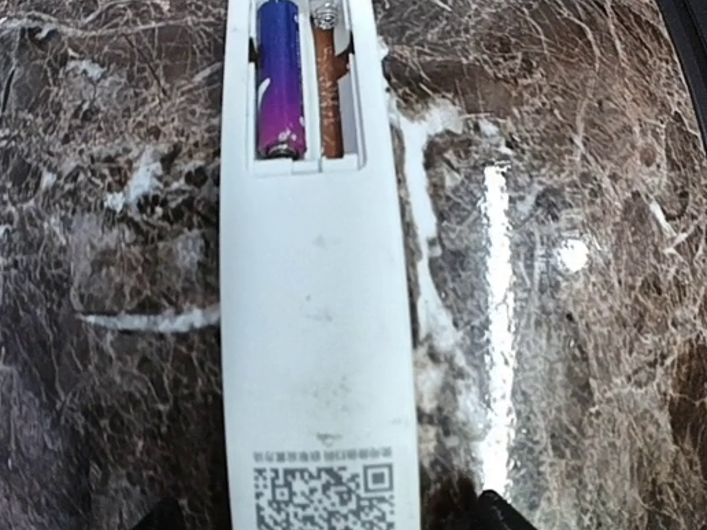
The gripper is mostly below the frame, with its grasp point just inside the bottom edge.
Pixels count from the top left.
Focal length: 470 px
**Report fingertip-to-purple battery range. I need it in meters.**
0.097 m

